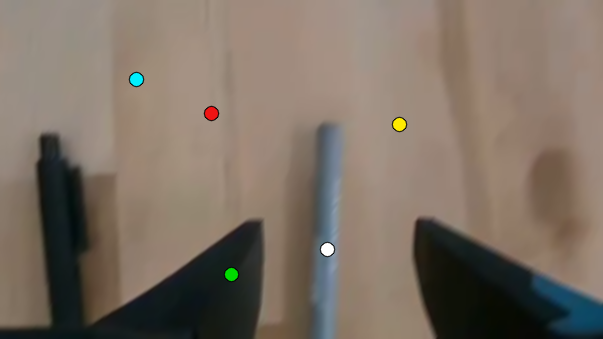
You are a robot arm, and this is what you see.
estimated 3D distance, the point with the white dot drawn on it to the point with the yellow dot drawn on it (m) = 0.048
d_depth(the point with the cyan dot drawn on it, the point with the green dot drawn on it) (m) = 0.074
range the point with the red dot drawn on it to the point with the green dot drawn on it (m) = 0.084
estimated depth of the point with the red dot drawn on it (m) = 0.147
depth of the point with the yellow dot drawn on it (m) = 0.146
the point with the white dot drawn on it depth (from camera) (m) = 0.143
